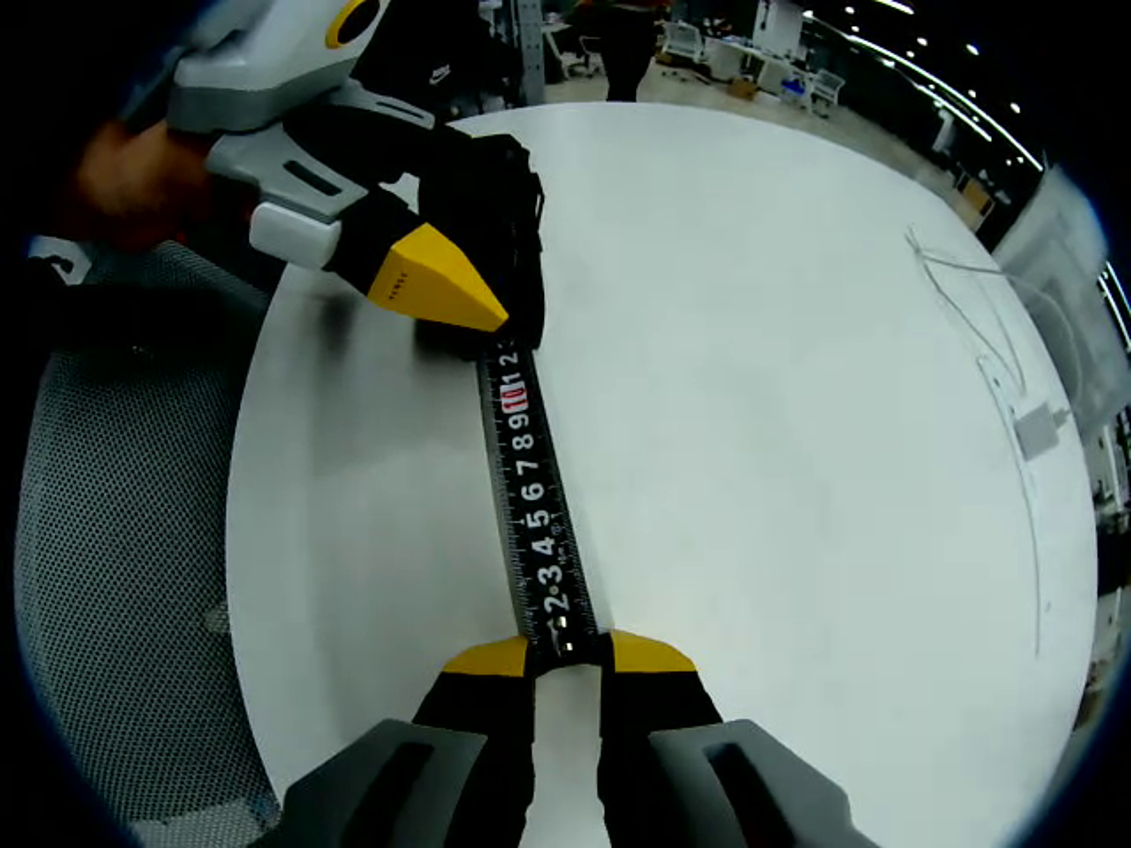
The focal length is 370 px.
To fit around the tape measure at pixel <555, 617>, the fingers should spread 2.2 cm.
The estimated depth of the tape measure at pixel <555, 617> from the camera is 10.7 cm.
